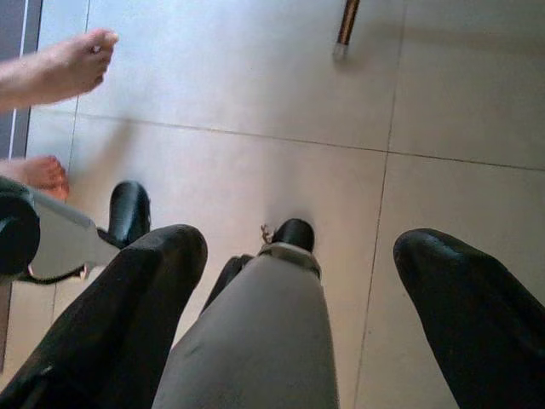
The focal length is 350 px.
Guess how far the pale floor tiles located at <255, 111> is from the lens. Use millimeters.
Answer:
607
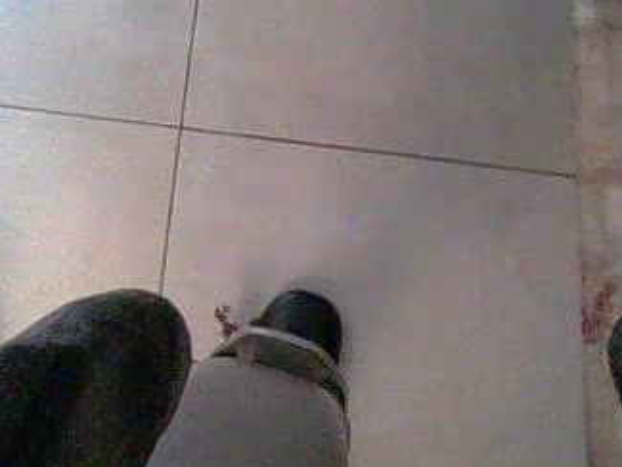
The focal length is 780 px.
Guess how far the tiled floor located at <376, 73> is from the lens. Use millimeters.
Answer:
607
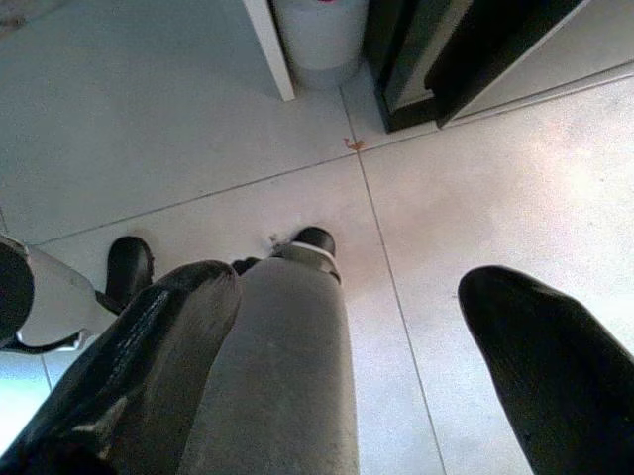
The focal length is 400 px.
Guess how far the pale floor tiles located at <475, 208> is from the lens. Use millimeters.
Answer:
598
